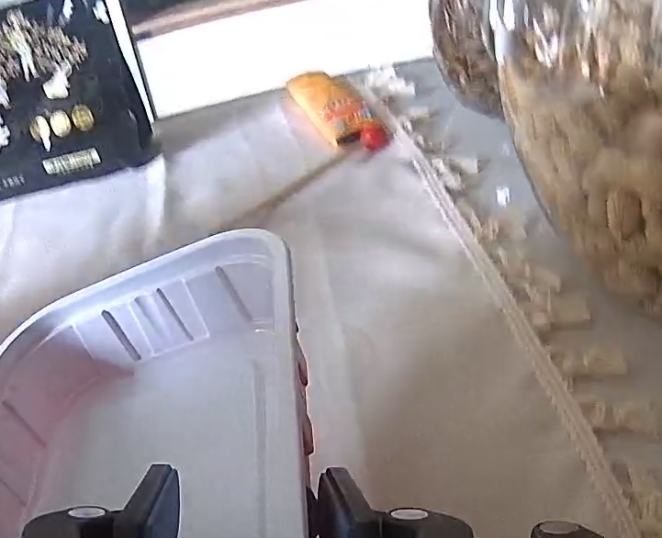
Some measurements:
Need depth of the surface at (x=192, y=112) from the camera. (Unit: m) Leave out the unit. 0.630
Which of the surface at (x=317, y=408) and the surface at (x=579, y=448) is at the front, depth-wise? surface at (x=579, y=448)
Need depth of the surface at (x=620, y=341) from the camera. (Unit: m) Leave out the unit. 0.318
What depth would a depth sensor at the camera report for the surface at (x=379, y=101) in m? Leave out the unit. 0.575
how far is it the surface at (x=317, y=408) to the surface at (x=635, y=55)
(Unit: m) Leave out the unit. 0.217
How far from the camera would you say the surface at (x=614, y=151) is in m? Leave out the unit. 0.276
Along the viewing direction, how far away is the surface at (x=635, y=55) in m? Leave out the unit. 0.273
